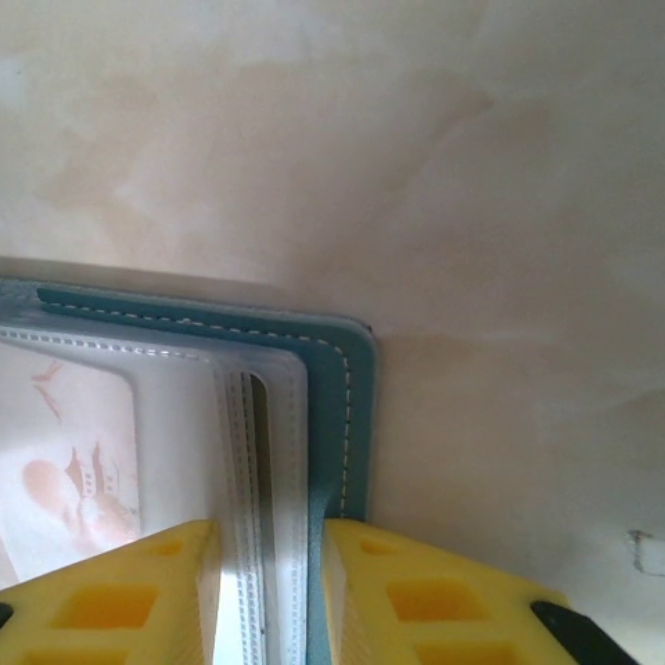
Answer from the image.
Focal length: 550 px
Q: Robot, how far forward along the approach axis is the card from your fingertips, in cm? Answer in JSON.
A: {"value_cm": 1.2}
Q: In the wrist view, how should the gripper be shifted to sit in line with the card, in cm? Answer in JSON. Use signs: + is right and down.
A: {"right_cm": -4.5, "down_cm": -1.3}
